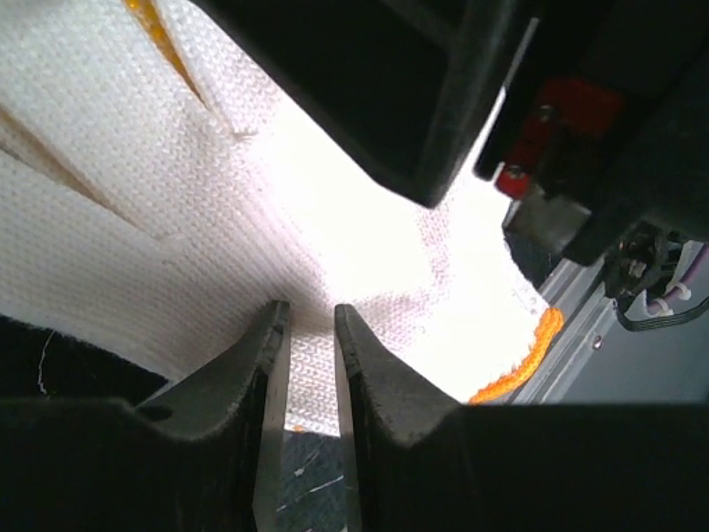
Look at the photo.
The distance from the camera to pixel (481, 363) is 0.199 meters.
Relative to the camera, pixel (307, 306) sits at a depth of 0.150 meters.
The range from the camera to pixel (661, 238) is 0.374 meters.
The camera is separated from pixel (427, 232) by 0.167 meters.
For pixel (313, 209) versus pixel (428, 299), closer to the camera is pixel (313, 209).
Pixel (307, 306) and pixel (319, 215) sit about 0.026 meters from each other.
The camera sees pixel (319, 215) at a depth of 0.140 meters.
